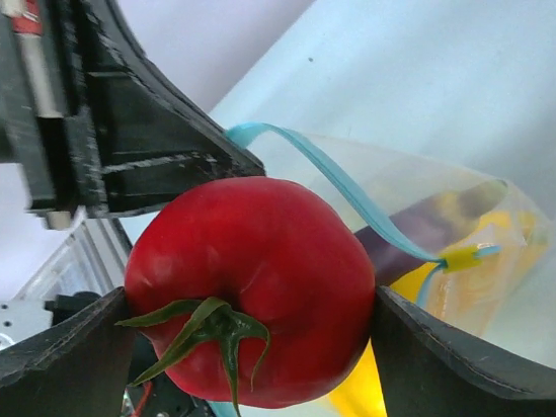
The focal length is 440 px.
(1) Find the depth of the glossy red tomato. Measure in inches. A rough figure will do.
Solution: 5
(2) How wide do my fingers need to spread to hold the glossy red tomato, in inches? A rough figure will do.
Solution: 3
